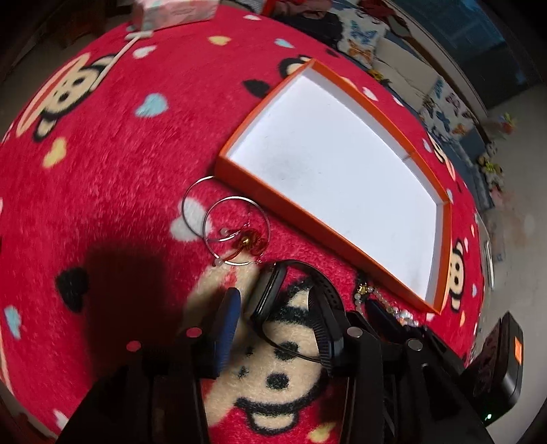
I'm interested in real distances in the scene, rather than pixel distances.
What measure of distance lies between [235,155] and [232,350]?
0.478 feet

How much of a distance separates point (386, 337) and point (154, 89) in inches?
12.63

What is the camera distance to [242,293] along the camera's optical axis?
5.53 inches

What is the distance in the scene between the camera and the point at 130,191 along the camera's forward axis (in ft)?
0.403

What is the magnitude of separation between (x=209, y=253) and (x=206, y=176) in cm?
5.8

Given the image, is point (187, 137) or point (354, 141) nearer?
point (187, 137)

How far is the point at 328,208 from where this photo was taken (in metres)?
0.180

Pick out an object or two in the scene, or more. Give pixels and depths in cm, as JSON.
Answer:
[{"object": "black watch", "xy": [270, 295], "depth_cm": 14.1}]

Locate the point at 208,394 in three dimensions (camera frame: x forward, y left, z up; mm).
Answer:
(116, 47, -114)

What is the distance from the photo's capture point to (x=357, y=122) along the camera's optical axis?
0.222 meters

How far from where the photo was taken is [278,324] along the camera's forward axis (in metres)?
0.145

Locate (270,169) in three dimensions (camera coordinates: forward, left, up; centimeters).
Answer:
(16.4, 0.3, 5.5)

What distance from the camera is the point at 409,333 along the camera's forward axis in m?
0.147

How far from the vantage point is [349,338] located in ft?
0.242

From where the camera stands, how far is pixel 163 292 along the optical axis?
121 mm

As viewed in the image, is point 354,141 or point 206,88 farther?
point 354,141

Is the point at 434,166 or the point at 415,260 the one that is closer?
the point at 415,260

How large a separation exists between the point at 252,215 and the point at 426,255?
249mm
